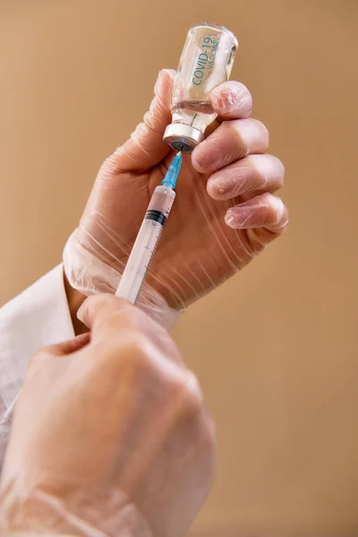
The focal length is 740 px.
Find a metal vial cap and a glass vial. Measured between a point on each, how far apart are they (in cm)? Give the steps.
Metal vial cap: at (183, 137), depth ≈ 32.5 cm
Glass vial: at (199, 83), depth ≈ 33.1 cm
Gap in the image plane ≈ 2.6 cm
Depth gap = 33.1 - 32.5 = 0.6 cm
Total distance = √(gap in the image plane² + depth gap²) = √(2.6² + 0.6²) = 2.7 cm
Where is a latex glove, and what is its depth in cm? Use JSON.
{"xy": [198, 211], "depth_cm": 39.1}
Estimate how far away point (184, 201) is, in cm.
39.3
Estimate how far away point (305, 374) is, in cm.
52.0
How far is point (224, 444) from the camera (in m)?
0.519
